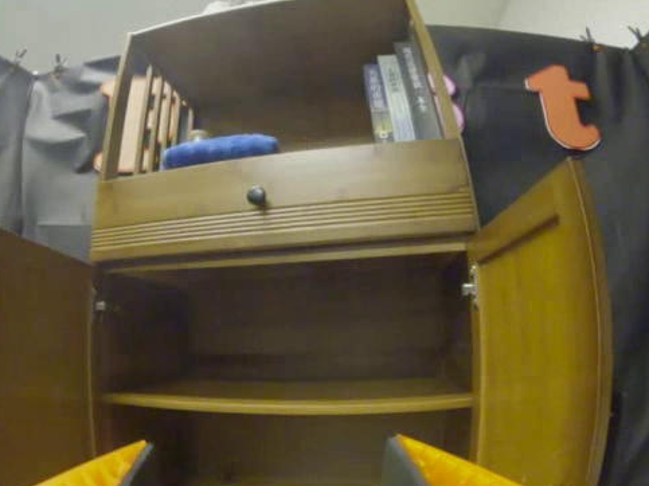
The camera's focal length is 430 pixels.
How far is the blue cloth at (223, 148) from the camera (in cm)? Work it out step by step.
Real size ≈ 20.0 cm
Opposite edges: (161, 158), (277, 140)
Size in the image = √((277 - 161)² + (158 - 140)²) = 117 px
Distance = focal length · real size / size in the image = 430 · 20.0 / 117 = 73.5 cm
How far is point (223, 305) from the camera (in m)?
1.01
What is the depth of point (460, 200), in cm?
54.5
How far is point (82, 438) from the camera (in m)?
0.57
